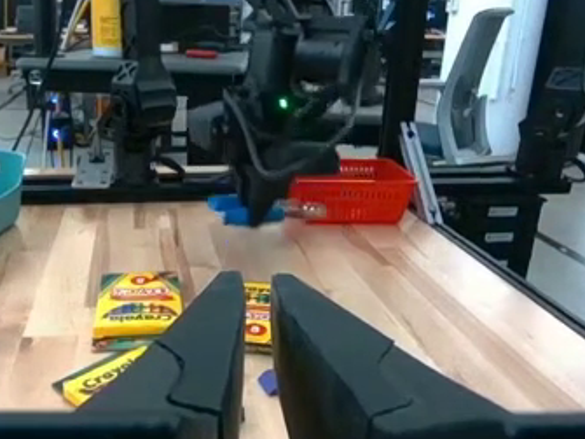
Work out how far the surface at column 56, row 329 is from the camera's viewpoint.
The camera's distance to the surface at column 56, row 329 comes out to 14.0 in.

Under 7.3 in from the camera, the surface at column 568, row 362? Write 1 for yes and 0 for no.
0

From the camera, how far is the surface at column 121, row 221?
In camera coordinates, the surface at column 121, row 221 has a depth of 20.9 in.

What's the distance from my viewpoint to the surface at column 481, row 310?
The surface at column 481, row 310 has a depth from the camera of 18.0 in.

